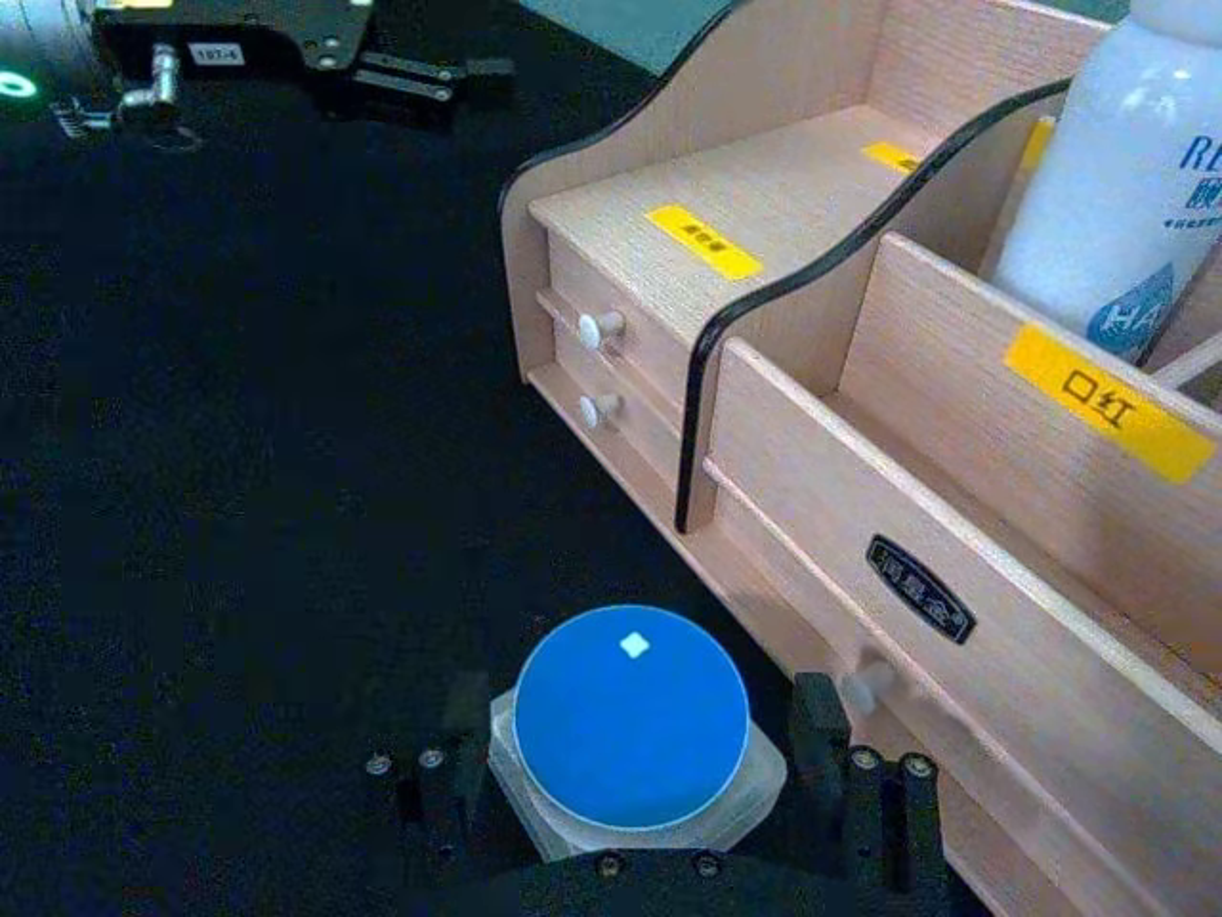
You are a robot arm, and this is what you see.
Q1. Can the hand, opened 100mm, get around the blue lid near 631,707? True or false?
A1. True

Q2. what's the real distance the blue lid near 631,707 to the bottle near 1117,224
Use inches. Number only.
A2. 6.2

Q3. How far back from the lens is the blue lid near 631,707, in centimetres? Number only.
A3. 16.9

